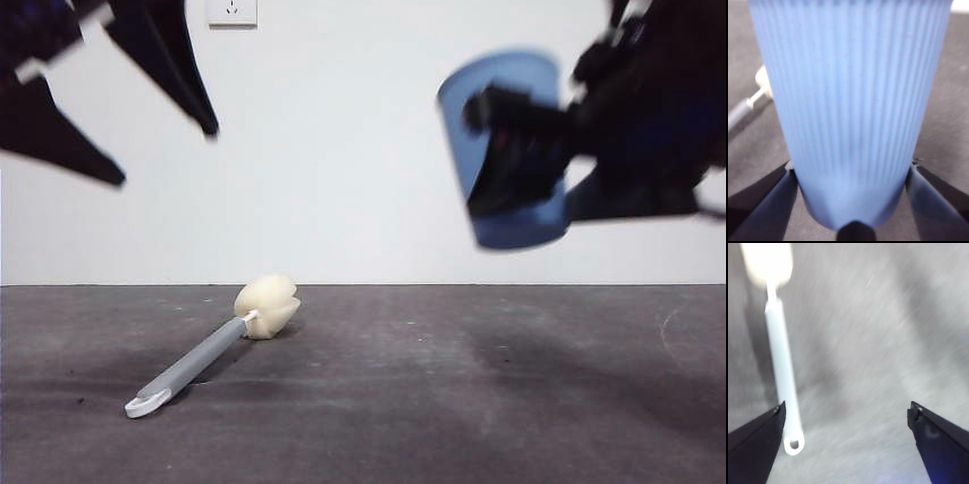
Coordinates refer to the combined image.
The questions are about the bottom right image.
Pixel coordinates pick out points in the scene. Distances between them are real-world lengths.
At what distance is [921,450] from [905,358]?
24.8cm

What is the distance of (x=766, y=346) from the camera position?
0.902 ft

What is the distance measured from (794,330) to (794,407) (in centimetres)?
10.2

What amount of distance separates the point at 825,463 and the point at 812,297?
8.61 inches

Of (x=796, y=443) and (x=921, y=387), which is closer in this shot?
(x=796, y=443)

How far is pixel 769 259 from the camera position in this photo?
0.870 feet

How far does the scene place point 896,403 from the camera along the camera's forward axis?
1.047 feet

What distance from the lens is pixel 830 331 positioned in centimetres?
31.8

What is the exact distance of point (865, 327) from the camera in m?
0.343

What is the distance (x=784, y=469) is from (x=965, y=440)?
205 millimetres

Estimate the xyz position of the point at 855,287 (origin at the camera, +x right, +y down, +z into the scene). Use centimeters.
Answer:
(1.1, -12.0, 36.2)

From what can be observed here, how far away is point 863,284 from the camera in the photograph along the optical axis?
0.372 metres

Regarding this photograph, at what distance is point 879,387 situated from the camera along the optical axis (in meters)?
0.316

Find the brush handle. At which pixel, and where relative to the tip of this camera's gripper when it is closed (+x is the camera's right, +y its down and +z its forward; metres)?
[784, 373], offset (-0.071, -0.016, 0.120)

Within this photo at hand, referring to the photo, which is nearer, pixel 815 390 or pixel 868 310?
pixel 815 390

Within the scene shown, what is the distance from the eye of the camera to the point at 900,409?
1.043 feet

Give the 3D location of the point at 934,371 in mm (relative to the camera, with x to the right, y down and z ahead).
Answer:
(137, 13, 367)

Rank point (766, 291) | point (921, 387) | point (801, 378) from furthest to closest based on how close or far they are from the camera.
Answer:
point (921, 387)
point (766, 291)
point (801, 378)
